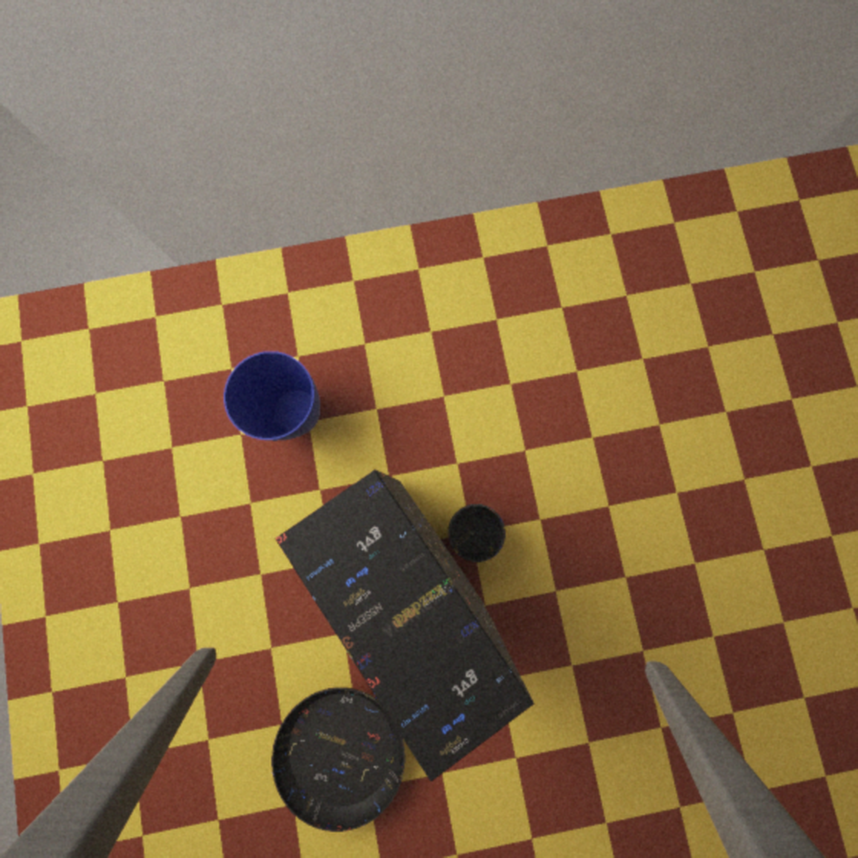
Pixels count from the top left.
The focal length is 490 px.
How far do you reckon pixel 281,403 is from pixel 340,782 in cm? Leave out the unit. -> 28.3
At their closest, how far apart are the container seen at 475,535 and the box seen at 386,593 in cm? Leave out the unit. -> 0.5
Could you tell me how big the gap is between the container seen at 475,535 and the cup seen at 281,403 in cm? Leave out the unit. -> 12.0
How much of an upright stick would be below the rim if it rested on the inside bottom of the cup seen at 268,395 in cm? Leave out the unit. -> 6.9
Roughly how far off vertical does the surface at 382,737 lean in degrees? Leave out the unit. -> 90
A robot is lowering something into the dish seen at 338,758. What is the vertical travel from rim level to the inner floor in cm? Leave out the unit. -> 1.3
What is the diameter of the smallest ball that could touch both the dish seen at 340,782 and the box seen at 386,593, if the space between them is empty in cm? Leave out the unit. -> 5.1
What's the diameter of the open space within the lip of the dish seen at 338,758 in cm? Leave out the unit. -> 9.1
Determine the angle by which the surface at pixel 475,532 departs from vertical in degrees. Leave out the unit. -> 90
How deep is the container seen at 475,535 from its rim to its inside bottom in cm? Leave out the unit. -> 2.7
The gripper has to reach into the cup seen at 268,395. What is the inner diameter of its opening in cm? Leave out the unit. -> 5.7
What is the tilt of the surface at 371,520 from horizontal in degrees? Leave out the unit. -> 0
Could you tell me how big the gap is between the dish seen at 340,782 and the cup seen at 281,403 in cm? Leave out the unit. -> 18.0
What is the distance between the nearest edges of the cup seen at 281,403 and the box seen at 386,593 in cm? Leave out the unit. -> 6.2
